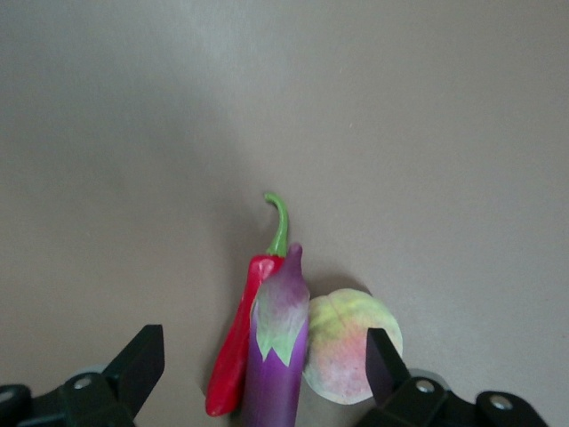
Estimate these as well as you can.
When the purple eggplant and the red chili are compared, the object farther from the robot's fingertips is the red chili.
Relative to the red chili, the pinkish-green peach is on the right in the image.
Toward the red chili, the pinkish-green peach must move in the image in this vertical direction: down.
